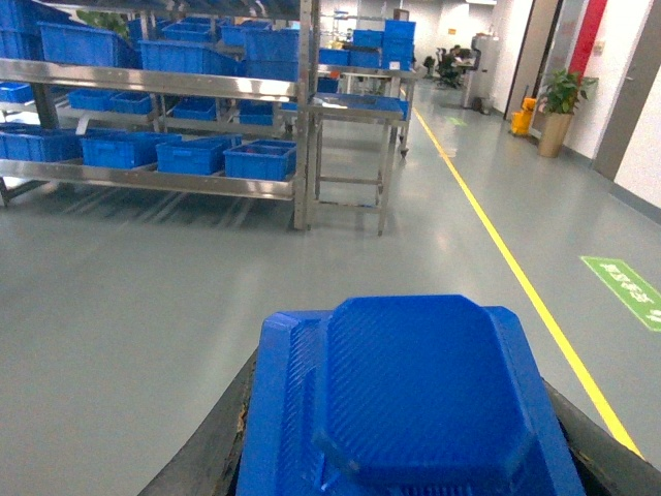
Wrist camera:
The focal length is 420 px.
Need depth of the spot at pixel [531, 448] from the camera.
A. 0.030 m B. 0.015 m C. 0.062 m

C

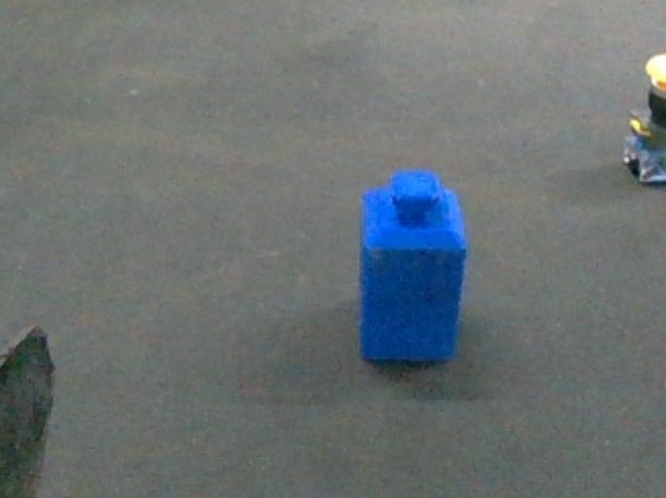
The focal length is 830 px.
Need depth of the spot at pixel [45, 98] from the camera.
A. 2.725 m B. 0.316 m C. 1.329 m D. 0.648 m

D

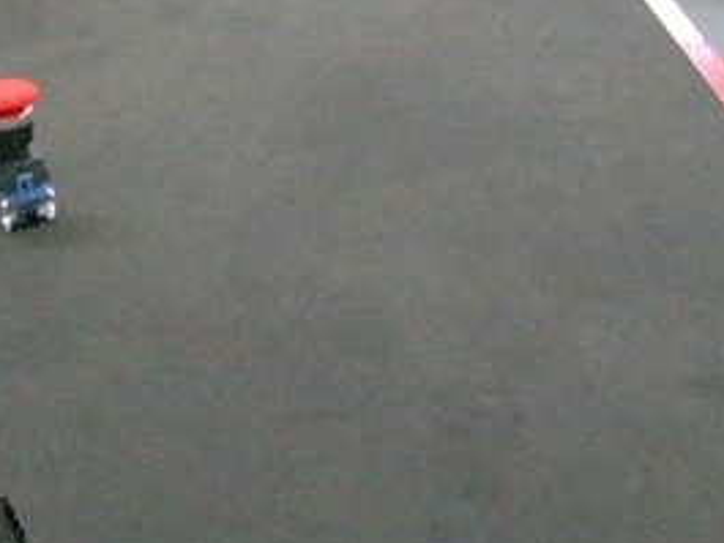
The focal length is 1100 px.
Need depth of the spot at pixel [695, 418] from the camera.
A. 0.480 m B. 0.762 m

A

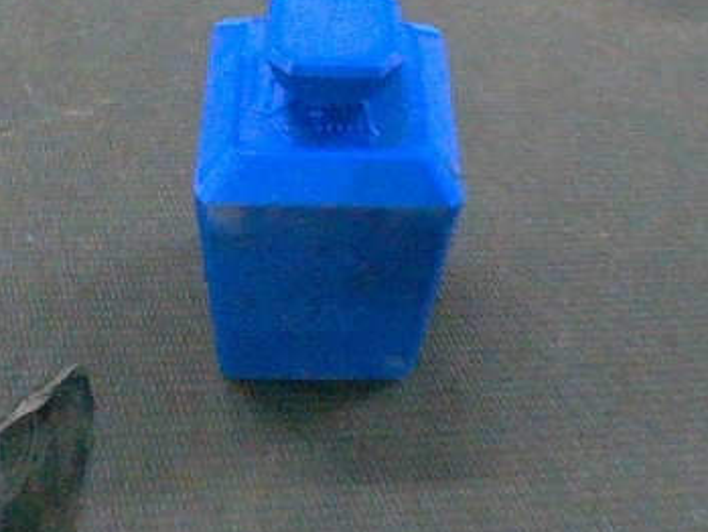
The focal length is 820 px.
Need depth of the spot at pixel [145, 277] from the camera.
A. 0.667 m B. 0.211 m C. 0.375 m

B

